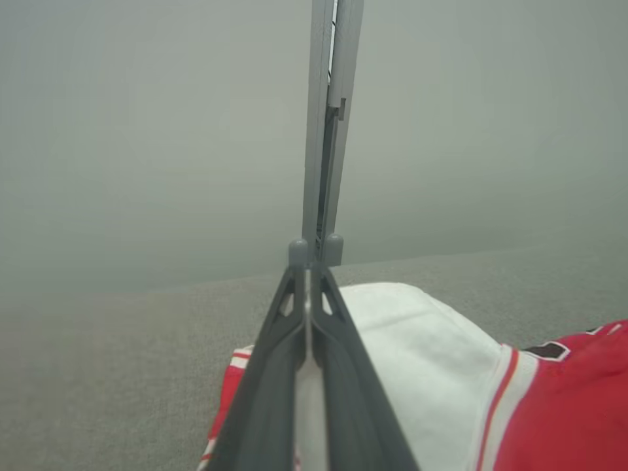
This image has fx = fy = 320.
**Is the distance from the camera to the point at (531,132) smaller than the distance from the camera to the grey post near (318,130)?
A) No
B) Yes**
A

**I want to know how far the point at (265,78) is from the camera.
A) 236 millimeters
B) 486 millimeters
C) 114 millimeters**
B

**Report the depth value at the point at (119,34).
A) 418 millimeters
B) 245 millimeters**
A

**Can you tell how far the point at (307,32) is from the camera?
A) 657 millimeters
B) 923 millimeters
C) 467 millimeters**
C

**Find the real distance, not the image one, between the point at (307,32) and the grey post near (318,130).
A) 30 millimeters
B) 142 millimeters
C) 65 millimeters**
B

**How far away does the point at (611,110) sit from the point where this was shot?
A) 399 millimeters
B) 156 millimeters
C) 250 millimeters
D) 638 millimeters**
D

